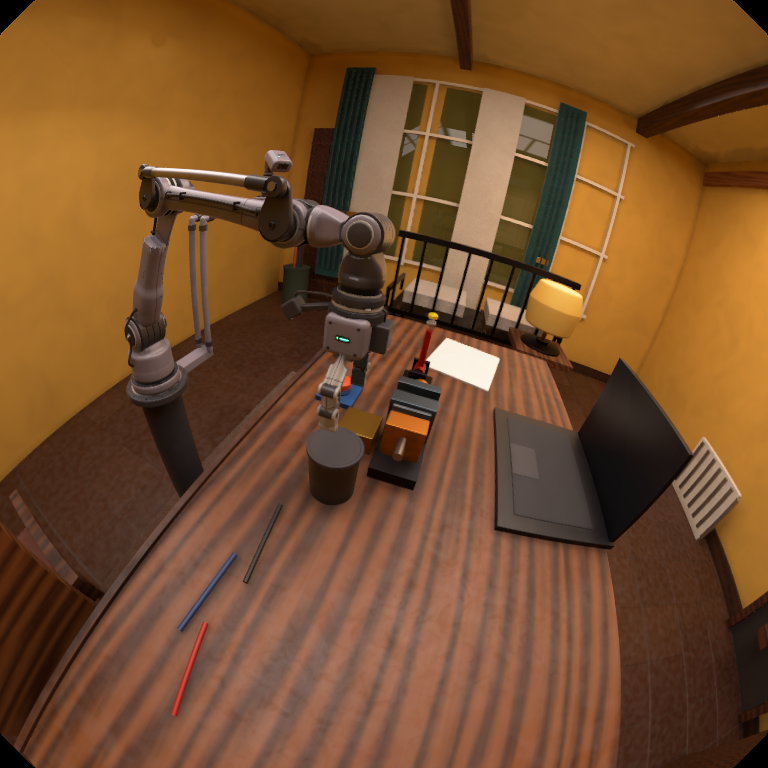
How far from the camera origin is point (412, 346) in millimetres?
1275

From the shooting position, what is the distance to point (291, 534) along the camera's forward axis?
1.718 feet

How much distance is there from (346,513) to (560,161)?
347.4 cm

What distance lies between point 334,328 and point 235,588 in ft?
1.492

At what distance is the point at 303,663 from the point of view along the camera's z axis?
328 millimetres

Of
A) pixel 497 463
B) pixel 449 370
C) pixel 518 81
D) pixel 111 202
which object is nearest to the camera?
pixel 497 463

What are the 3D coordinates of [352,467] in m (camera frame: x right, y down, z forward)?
(-0.057, 0.151, 0.550)

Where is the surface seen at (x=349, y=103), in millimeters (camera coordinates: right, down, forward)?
(-374, -3037, 2413)

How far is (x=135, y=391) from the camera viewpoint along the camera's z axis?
1.878 ft

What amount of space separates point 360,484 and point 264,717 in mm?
506

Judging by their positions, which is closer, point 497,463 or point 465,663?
point 465,663

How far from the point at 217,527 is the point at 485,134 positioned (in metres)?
3.564

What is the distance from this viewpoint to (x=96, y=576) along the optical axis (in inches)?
30.15

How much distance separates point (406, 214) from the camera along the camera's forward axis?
10.080ft

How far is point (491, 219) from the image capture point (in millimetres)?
2766

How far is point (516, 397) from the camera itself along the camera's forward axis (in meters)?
1.080

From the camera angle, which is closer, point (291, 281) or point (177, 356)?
point (177, 356)

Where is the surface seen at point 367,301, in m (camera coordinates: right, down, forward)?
(-0.018, -0.091, 0.335)

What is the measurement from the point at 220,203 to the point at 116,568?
4.957ft

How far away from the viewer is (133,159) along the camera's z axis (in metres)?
1.242

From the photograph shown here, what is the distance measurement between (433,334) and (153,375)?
1153 millimetres

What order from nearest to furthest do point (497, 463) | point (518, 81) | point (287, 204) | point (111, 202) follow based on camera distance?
point (287, 204) → point (497, 463) → point (111, 202) → point (518, 81)
